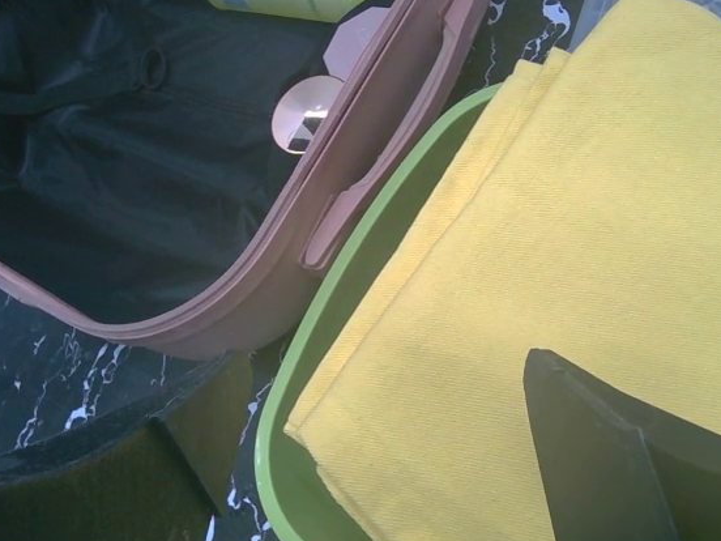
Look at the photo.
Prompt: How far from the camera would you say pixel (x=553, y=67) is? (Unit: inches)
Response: ~10.4 in.

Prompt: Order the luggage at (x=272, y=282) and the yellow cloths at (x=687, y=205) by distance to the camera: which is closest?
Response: The yellow cloths.

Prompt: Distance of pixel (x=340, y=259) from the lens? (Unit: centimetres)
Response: ~30.6 cm.

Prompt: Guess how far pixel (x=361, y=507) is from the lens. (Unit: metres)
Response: ~0.217 m.

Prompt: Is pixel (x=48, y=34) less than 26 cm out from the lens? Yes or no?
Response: No.

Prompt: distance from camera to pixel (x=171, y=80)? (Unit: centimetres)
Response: ~51.4 cm.

